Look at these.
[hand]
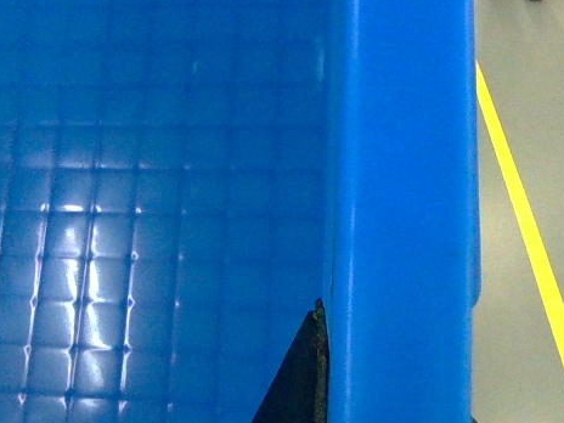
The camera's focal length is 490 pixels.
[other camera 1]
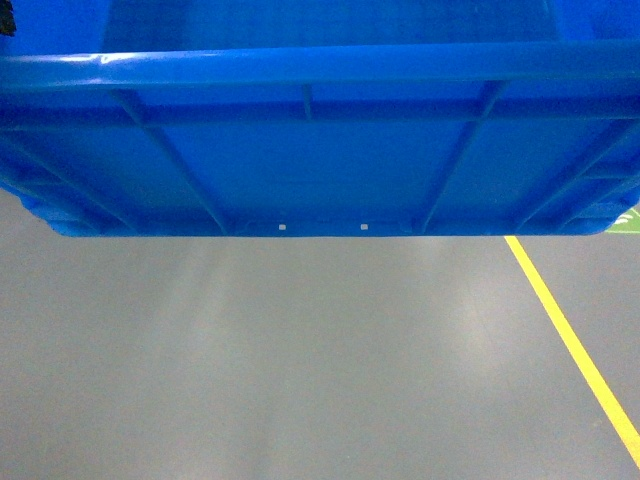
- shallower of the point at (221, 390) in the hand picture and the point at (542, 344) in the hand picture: the point at (221, 390) in the hand picture
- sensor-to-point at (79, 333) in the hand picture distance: 220 millimetres
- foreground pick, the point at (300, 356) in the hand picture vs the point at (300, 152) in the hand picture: the point at (300, 356) in the hand picture
